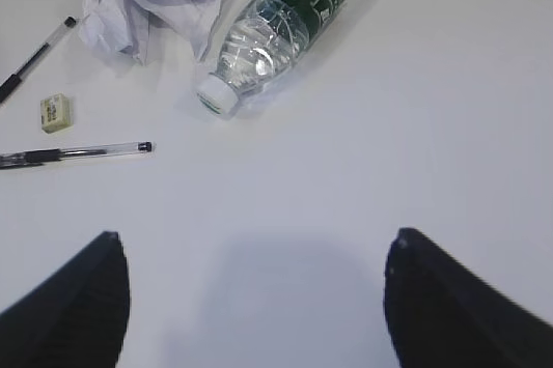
> What's the approach-axis offset to the eraser from the fingertips, in cm?
33.4 cm
> What's the approach-axis offset to the bottle from the fingertips, in cm?
30.0 cm
> What's the approach-axis offset to the paper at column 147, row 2 from the fingertips, in cm?
37.5 cm
> can u tell if the eraser is left or right of gripper
left
> Test item: indicate whether the bottle is located left or right of the gripper.
right
> With respect to the gripper, is the paper located on the left or on the right?
left
